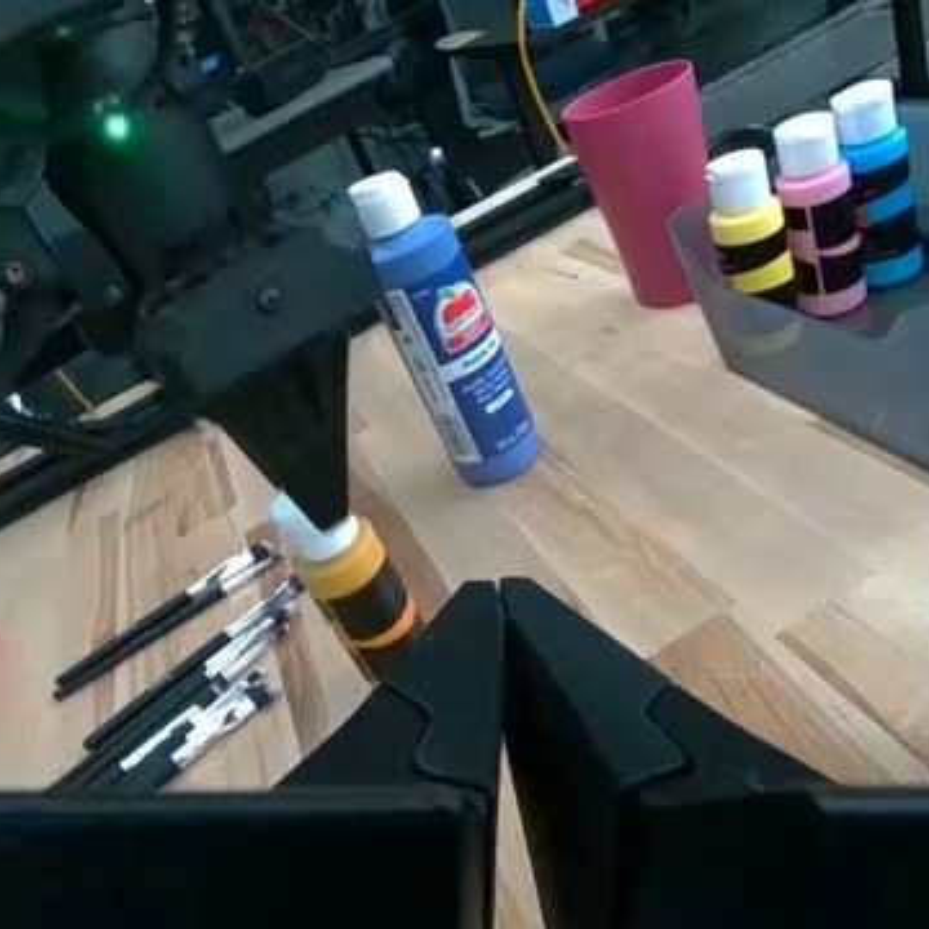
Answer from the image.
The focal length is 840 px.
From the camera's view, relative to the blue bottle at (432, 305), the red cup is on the right.
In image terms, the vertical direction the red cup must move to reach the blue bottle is down.
